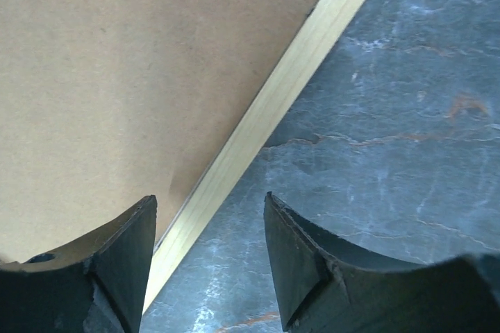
> How much more must the gripper move forward for its fingers to be level with the brown board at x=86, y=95 (meters)? Just the number.
0.051
> What lateral offset do the fingertips have to make up to be aligned with the brown board (meters)?
left 0.067
